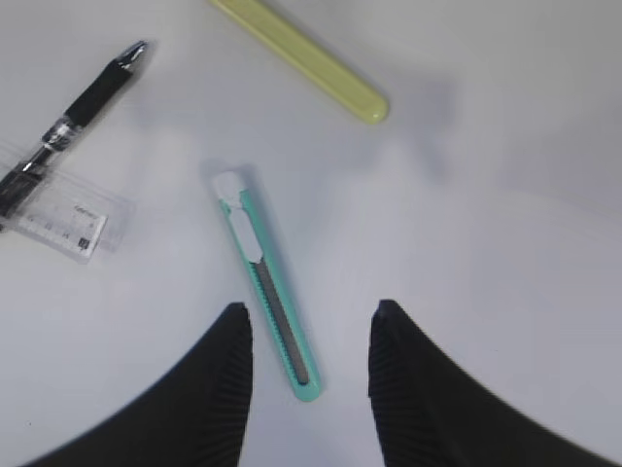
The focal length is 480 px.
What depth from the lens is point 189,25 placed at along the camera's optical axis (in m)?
0.244

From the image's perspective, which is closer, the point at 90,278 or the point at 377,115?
the point at 377,115

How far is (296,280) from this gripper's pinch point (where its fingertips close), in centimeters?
13.3

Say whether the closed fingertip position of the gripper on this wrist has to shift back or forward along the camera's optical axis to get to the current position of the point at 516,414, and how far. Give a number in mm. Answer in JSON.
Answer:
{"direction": "back", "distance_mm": 49}

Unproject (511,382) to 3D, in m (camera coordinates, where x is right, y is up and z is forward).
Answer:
(0.104, -0.088, 0.252)

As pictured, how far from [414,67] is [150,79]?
0.443 ft

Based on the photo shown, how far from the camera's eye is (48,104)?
251mm

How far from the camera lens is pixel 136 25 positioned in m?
0.245

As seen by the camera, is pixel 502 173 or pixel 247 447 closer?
pixel 502 173

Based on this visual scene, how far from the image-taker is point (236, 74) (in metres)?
0.245

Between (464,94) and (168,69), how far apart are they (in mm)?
150

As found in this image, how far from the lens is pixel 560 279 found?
245mm

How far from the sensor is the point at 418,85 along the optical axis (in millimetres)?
241

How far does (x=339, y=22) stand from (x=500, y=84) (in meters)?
0.085

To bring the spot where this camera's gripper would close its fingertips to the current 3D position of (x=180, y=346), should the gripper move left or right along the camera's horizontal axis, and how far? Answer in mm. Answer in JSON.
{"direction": "left", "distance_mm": 71}

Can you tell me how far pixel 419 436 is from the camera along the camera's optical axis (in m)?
0.076

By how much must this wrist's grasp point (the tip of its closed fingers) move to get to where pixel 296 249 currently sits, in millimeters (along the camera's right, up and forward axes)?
(-7, 7, 131)

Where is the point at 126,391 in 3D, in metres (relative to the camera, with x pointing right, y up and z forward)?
(-0.103, -0.098, 0.266)

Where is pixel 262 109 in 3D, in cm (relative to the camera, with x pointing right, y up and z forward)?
(-2.6, 5.4, 24.6)

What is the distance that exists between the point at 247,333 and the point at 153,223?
0.552 feet

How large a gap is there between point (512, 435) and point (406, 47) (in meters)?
0.209

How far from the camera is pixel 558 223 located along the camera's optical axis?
0.796ft

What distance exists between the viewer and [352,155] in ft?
0.806

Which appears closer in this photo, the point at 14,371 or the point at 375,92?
the point at 375,92

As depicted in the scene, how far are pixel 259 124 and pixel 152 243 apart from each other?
3.38 inches
